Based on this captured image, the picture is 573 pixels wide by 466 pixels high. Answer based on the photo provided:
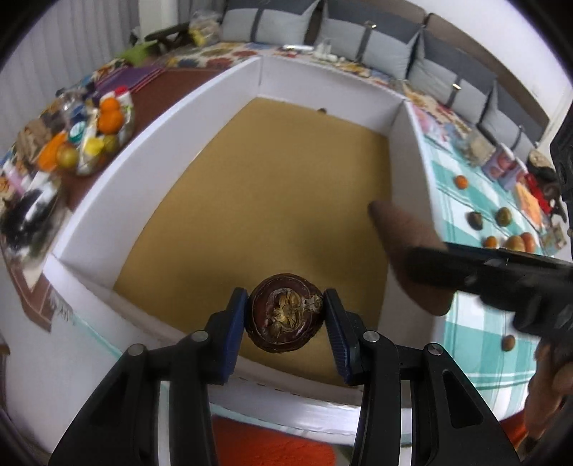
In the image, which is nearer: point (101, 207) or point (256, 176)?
point (101, 207)

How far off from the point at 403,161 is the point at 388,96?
153mm

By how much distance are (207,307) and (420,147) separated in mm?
311

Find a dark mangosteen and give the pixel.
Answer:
(475,220)

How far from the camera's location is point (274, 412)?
0.088 metres

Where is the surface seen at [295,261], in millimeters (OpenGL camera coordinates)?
(13, -26, -236)

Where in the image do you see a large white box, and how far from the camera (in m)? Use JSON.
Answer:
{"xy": [107, 186], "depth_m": 0.149}

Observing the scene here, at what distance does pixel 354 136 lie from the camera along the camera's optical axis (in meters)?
0.366

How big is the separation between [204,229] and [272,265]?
0.286 ft

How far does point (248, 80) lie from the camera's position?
1.076ft

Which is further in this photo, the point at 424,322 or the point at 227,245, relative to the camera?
the point at 227,245

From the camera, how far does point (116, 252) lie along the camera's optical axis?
0.188 meters

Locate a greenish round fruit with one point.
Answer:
[503, 217]

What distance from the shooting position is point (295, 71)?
33.8 cm

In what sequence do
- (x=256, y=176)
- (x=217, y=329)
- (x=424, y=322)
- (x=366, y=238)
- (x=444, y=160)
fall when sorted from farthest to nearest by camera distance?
1. (x=444, y=160)
2. (x=256, y=176)
3. (x=366, y=238)
4. (x=424, y=322)
5. (x=217, y=329)

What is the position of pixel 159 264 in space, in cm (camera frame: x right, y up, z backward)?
(-13.4, -3.0, -21.2)

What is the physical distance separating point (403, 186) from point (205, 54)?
1.142 meters

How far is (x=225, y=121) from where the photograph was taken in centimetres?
32.9

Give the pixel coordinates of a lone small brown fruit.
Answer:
(507,343)

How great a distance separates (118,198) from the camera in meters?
0.169

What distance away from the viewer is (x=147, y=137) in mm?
178
